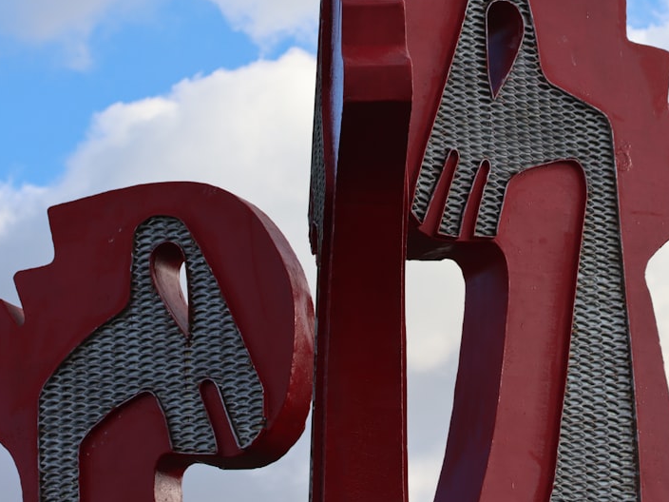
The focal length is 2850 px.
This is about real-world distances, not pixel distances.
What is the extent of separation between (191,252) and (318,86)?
4.75 ft

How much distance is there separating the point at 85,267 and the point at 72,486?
1.03m

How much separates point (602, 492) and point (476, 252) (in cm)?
116

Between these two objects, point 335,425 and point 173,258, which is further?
point 173,258

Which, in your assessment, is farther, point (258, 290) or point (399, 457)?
point (258, 290)

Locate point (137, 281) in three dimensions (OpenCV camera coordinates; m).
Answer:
(-0.89, 0.14, 12.83)

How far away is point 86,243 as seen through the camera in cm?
1305

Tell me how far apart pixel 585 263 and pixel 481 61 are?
0.97 meters

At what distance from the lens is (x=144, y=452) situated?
12.5m

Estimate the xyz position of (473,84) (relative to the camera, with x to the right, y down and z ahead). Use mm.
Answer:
(589, -706, 12076)

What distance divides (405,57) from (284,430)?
357cm

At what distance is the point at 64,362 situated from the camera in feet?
42.2

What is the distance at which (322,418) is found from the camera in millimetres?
10232

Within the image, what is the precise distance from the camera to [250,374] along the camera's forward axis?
480 inches

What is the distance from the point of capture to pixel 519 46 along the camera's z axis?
12.3 m

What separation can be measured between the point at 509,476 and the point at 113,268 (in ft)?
7.79

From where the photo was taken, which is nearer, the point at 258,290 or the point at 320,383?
the point at 320,383

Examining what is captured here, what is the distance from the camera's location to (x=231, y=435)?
12.2 meters

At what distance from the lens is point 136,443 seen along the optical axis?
12.5 m

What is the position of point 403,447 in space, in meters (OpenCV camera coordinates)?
(0.24, 0.69, 10.06)

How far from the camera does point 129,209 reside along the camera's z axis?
42.6 feet
